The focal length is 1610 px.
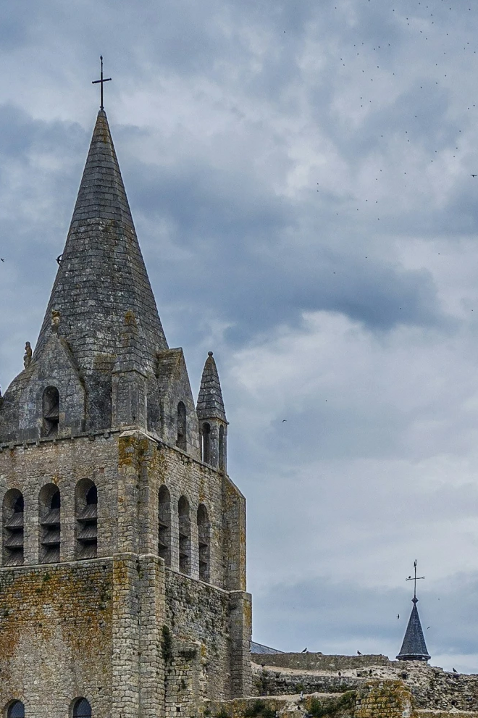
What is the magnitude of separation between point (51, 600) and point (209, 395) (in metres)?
8.09

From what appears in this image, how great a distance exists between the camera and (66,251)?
46.5m

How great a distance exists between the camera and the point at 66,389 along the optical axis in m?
44.4

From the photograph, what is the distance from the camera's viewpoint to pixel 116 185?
46.9 m

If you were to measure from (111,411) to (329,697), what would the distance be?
9.66m

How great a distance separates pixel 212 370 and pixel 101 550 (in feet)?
24.7

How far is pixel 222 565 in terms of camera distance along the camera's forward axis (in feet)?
151

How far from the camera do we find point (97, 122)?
47.4m

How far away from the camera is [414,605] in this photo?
66.3m

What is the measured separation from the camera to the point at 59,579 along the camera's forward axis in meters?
42.4

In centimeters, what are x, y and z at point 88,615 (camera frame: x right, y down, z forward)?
(-379, 650, 4170)

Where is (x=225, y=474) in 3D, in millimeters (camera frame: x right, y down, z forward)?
(-370, 3324, 46980)

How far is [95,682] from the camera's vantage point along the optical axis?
41159mm

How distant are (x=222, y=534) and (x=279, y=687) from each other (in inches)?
183

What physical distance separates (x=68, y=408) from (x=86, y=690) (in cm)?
758

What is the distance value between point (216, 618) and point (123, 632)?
14.2 ft

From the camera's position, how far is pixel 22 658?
139 feet

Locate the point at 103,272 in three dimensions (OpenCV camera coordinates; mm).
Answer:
(-3791, -2461, 45768)
